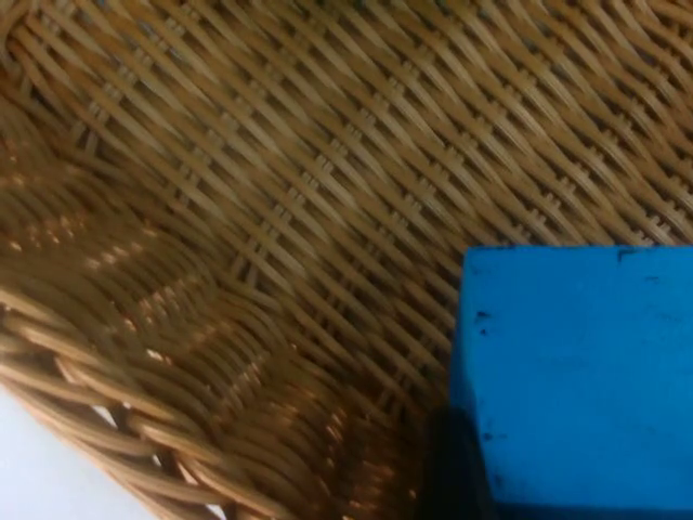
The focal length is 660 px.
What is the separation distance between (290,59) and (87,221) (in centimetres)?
6.5

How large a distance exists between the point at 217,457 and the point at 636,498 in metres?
0.067

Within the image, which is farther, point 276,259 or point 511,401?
point 276,259

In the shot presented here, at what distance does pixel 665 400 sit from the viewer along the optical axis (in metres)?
0.112

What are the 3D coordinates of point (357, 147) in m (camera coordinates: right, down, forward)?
(0.002, -0.032, 0.169)

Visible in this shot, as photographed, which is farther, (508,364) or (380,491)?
(380,491)

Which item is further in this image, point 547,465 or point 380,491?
point 380,491

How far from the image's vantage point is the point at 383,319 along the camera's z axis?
166 mm

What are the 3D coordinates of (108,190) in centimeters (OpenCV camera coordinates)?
(-5.8, -2.0, 16.1)

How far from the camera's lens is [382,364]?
16.5 cm

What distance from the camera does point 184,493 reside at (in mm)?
110

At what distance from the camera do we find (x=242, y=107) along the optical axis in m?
0.168

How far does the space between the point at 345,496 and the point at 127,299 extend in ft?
0.192

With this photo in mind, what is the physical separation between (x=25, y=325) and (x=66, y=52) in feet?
0.278

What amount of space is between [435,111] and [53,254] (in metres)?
0.097

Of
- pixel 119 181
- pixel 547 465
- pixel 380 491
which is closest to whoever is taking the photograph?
pixel 547 465

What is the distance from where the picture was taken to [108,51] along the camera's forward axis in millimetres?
166

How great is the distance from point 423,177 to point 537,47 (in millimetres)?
45

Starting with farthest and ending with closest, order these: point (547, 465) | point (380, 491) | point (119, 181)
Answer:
point (119, 181), point (380, 491), point (547, 465)

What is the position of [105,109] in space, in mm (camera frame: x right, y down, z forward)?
(-61, -40, 165)

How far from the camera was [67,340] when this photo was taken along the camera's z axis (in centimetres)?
11.1

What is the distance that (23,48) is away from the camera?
16.2cm

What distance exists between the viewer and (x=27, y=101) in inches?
6.36
